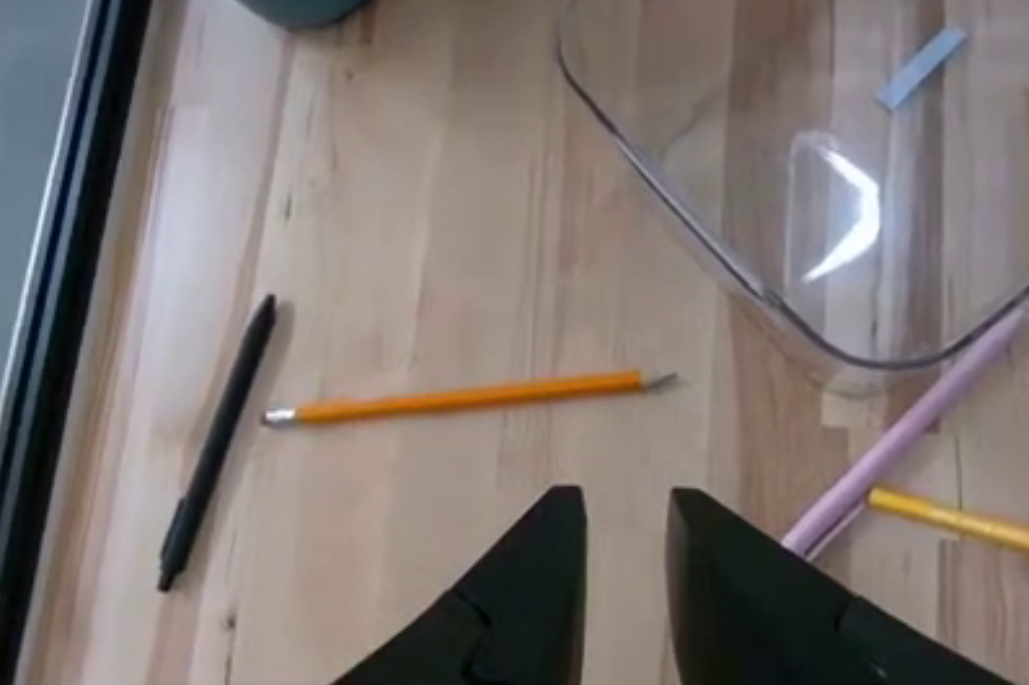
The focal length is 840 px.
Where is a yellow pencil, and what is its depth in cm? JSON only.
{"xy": [458, 396], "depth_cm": 36.9}
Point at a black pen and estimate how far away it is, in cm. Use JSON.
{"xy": [215, 438], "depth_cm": 39.0}
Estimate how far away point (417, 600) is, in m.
0.357
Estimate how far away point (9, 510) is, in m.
0.405
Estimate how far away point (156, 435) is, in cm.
40.4
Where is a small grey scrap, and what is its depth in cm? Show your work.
Pixel: (919, 68)
Opposite edges: (883, 105), (960, 28)
Size in pixels = √((960 - 883)² + (105 - 28)²) = 109 px
Real size ≈ 4.6 cm
Distance from the camera = focal length · real size / size in pixels = 840 · 4.6 / 109 = 35.4 cm
